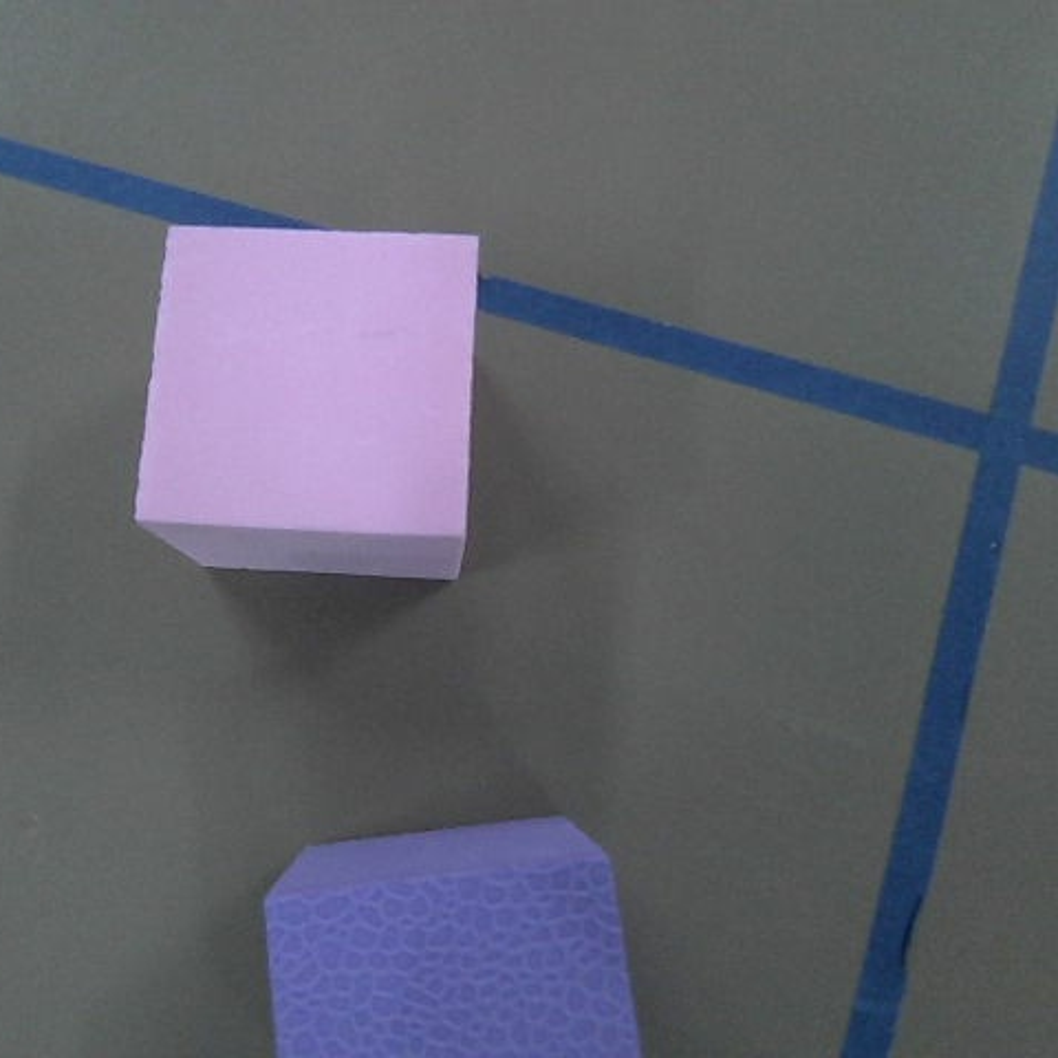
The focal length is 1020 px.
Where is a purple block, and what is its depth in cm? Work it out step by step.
Position in the image: (470, 942)
Opposite edges: (270, 967), (623, 934)
Size in pixels = √((623 − 270)² + (967 − 934)²) = 355 px
Actual size ≈ 6.1 cm
Depth = focal length × actual size ÷ size in pixels = 1020 × 6.1 ÷ 355 = 17.5 cm
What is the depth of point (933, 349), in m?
0.252
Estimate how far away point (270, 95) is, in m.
0.273
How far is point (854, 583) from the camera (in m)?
0.243
